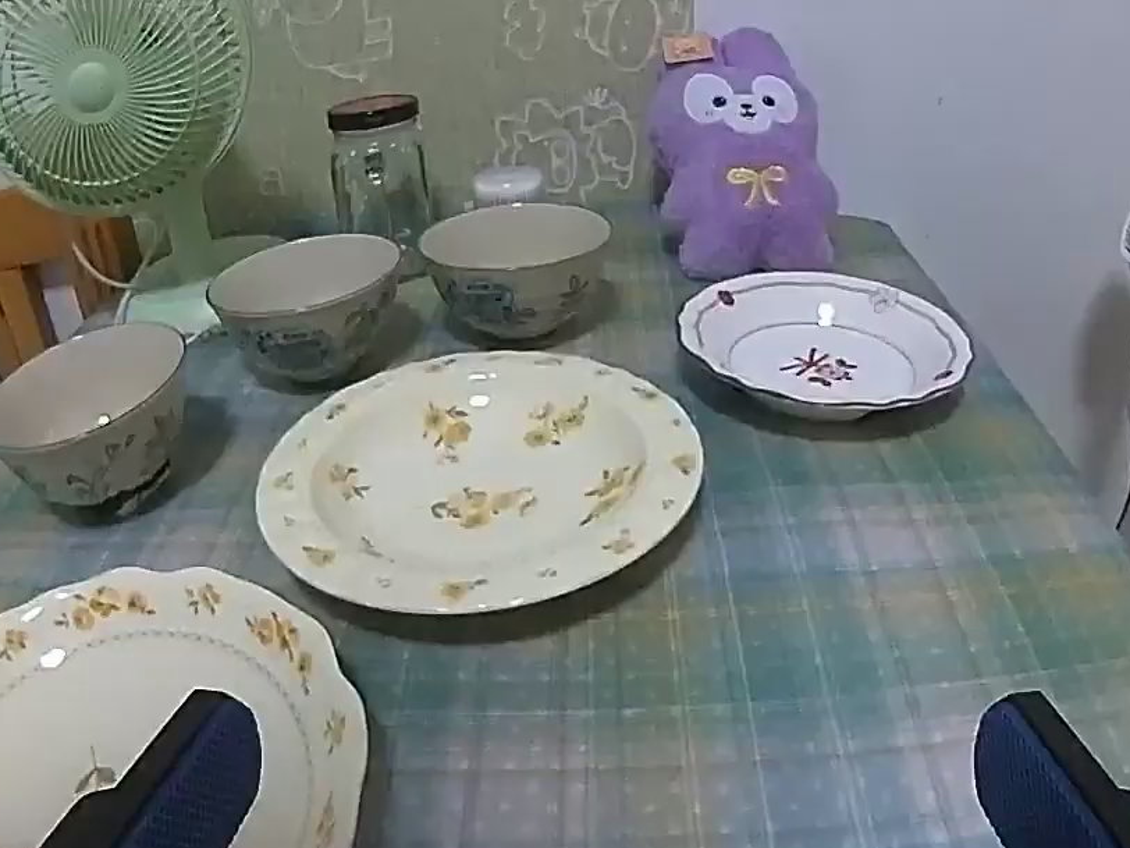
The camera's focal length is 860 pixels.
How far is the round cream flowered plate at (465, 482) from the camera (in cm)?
40.0
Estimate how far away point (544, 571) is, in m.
0.326
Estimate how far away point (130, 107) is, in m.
0.470
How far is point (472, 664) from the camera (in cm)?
33.2
